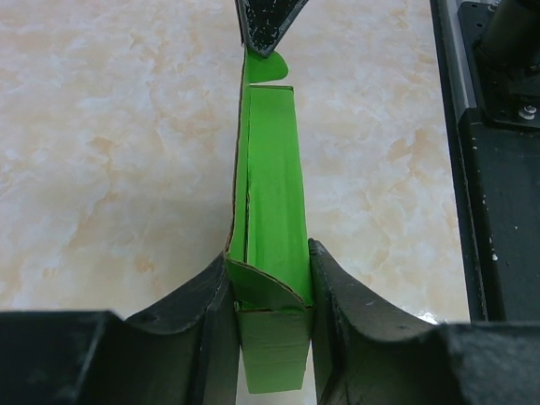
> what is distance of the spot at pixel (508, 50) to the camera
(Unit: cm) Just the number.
33.3
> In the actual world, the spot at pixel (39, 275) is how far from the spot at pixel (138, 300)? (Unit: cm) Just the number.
6.5
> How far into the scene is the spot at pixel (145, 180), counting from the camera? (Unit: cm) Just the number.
27.1
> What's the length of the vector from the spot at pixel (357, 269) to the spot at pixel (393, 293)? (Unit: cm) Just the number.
2.7
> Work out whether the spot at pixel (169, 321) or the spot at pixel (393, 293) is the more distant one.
spot at pixel (393, 293)
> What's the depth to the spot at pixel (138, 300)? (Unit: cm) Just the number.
22.1
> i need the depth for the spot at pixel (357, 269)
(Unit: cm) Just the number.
23.9
